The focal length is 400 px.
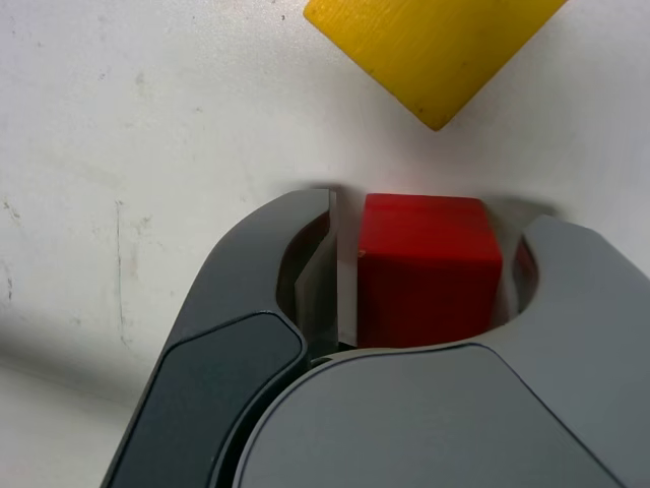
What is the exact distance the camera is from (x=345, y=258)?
157 mm

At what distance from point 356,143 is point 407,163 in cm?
1.8

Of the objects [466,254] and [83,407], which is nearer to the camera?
[466,254]

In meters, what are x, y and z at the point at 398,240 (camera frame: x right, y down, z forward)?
(0.022, -0.001, 0.113)

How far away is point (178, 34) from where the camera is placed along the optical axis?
123mm

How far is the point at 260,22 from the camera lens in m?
0.12

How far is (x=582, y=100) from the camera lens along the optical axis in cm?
11.6

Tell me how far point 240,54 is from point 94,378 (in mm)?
206

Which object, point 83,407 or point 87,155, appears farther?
point 83,407

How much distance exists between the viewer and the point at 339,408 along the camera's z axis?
5.7 cm

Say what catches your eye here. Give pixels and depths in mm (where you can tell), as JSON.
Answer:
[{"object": "red cube", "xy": [429, 267], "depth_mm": 107}, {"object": "yellow cube", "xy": [433, 46]}]

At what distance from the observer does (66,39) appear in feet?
0.42

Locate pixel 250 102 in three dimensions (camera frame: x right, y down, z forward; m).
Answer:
(-0.024, -0.047, 0.132)

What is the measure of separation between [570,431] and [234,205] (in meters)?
0.13

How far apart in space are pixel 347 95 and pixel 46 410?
0.918 ft

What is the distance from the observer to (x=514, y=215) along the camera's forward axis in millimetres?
138

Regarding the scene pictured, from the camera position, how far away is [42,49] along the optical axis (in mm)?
132

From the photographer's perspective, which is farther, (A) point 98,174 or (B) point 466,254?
(A) point 98,174
